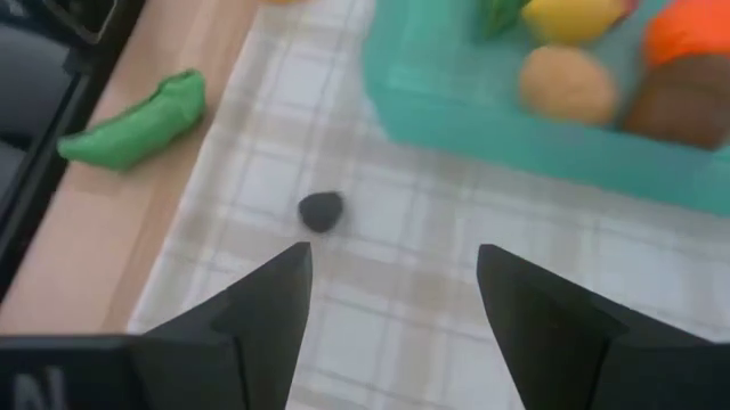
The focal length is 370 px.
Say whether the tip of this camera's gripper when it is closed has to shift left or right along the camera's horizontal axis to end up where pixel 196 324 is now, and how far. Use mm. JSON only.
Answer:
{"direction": "left", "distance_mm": 39}

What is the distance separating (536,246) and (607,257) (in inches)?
1.57

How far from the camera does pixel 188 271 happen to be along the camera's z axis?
0.214 metres

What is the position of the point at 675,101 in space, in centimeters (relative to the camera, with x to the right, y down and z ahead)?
(16.9, -5.4, 19.7)

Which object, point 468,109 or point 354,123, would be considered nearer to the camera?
point 468,109

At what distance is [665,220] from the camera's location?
0.214m

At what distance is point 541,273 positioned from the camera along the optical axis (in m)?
0.080

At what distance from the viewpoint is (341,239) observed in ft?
0.729

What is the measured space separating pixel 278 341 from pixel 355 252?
5.94 inches

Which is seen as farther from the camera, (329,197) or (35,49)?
(35,49)

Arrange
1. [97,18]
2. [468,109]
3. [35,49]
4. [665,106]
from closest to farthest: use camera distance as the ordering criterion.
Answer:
[468,109] → [665,106] → [97,18] → [35,49]

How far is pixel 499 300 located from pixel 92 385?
3.14 inches

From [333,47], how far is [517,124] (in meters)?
0.148

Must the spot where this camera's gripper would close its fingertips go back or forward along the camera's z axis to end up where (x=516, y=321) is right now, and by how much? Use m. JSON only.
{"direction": "back", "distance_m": 0.028}

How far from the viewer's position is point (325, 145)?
241 millimetres

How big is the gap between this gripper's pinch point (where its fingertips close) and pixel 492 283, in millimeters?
27

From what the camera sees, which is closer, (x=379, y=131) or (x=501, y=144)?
(x=501, y=144)

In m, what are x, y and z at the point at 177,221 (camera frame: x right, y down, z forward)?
(-0.119, 0.012, 0.235)

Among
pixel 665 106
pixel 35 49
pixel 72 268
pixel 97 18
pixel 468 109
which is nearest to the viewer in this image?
pixel 468 109

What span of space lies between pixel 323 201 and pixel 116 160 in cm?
13.1

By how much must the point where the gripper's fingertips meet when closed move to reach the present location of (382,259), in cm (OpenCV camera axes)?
(0.0, 1.5, 10.9)

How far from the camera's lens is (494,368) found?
19.7cm

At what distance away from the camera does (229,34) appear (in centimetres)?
27.8

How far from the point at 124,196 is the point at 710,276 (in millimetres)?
358

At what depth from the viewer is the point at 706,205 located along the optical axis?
0.206 metres

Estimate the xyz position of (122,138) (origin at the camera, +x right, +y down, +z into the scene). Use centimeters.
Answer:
(-14.6, -3.9, 22.1)

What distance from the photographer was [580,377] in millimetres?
60
